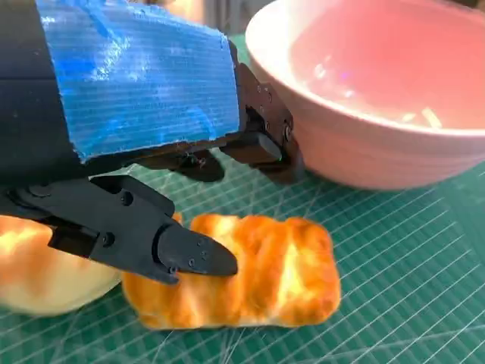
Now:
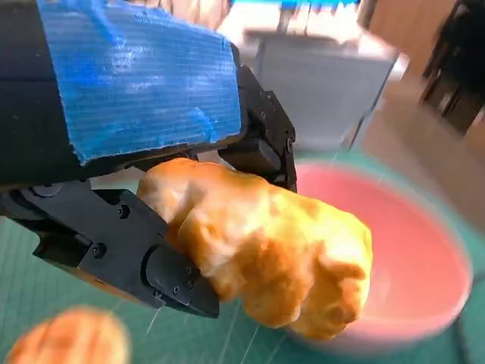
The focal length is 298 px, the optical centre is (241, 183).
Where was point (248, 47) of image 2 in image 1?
out of view
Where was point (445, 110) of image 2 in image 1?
out of view
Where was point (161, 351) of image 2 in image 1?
[185, 215]
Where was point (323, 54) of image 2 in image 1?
out of view
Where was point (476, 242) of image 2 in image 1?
out of view
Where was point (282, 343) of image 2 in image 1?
[322, 195]
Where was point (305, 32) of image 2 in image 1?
out of view
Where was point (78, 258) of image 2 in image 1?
on the gripper
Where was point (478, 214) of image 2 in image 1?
out of view
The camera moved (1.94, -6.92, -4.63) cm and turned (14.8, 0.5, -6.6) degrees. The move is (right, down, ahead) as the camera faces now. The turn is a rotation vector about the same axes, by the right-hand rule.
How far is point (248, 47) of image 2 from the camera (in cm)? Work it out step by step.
Match in image 1: out of view, so can't triangulate
Estimated depth: about 96.6 cm
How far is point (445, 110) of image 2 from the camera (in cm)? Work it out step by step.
Match in image 1: out of view, so can't triangulate
Estimated depth: about 259.4 cm
